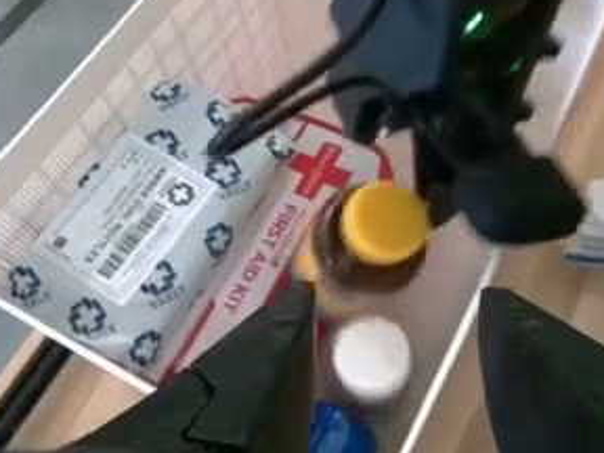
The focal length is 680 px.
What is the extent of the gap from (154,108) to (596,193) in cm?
34.0

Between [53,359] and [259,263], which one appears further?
[53,359]

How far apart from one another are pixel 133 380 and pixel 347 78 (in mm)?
212

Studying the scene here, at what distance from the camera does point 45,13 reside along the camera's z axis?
77.95 inches

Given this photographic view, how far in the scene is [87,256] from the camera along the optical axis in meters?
0.438

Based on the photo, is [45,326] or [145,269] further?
[145,269]

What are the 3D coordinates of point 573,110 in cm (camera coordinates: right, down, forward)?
(26.8, -11.5, 64.8)

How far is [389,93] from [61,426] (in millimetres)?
407

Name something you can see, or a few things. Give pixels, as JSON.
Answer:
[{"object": "yellow lid", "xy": [382, 225]}]

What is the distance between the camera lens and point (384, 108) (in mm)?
333

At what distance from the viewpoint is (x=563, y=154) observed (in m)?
0.626

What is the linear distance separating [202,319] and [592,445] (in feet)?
1.444

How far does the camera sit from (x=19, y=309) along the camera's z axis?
38.7cm

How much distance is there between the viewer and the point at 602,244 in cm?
53.1

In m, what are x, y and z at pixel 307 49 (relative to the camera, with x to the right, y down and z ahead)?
(0.006, -0.168, 0.640)

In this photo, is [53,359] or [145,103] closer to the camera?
[145,103]

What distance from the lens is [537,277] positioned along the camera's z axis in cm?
57.1

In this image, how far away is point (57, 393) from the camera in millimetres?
578
